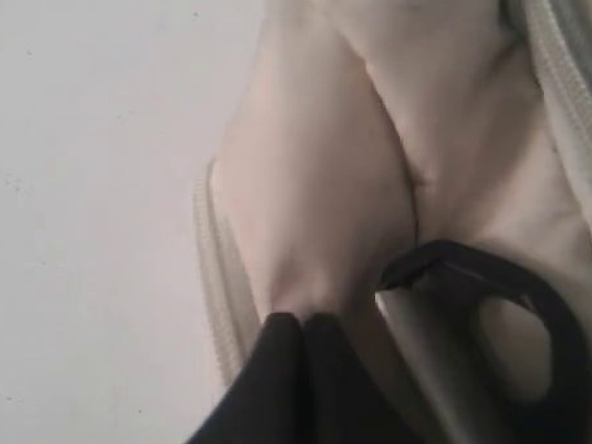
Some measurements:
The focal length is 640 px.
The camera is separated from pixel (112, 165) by 35.2 cm.
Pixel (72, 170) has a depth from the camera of 35.8 cm.
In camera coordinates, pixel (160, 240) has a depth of 33.8 cm.
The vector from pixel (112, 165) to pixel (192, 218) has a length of 5.8 cm.
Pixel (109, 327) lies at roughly 33.6 cm from the camera.
